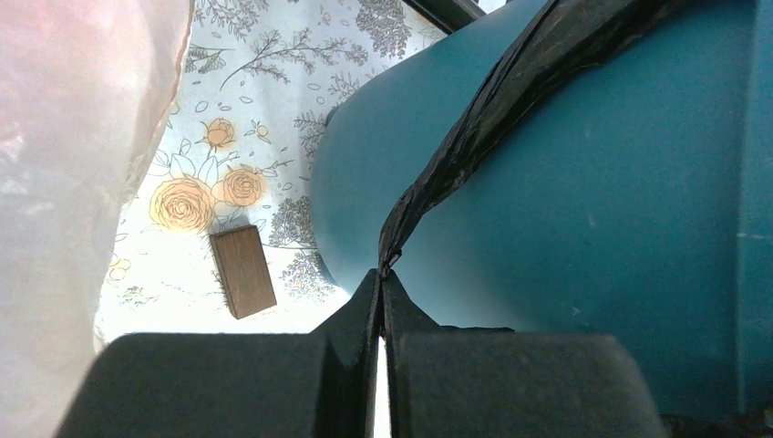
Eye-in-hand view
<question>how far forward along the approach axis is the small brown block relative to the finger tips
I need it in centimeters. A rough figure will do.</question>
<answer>7 cm</answer>
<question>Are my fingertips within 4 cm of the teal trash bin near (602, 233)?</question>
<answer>no</answer>
